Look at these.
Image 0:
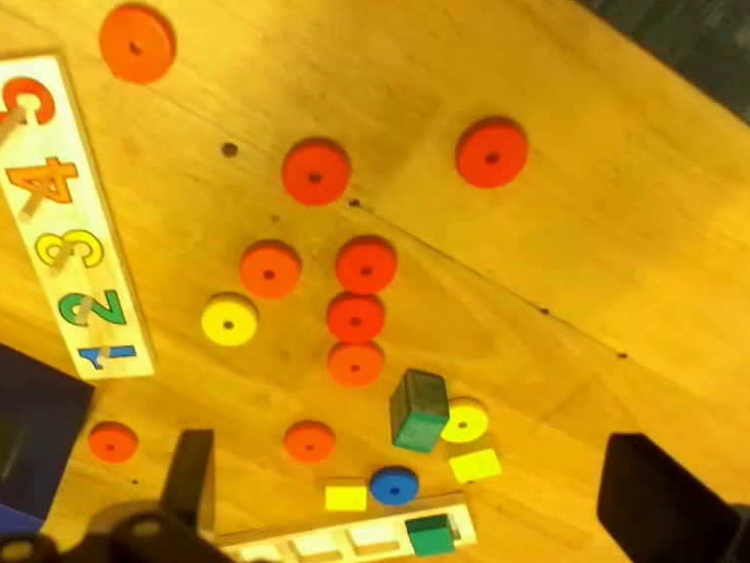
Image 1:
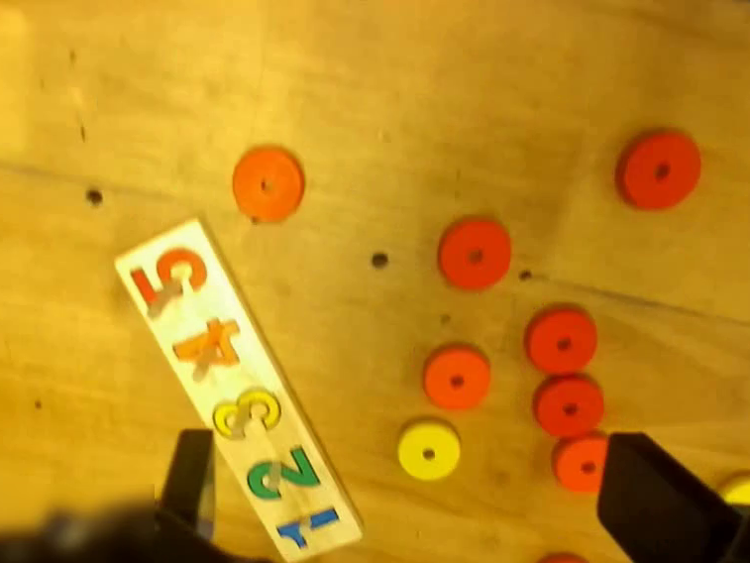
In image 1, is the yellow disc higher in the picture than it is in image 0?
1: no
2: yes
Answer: 1
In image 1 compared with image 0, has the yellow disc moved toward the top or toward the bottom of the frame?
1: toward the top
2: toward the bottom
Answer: 2
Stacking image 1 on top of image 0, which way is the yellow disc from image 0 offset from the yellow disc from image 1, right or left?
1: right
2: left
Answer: 2
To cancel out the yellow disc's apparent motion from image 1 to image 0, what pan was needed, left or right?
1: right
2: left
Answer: 2
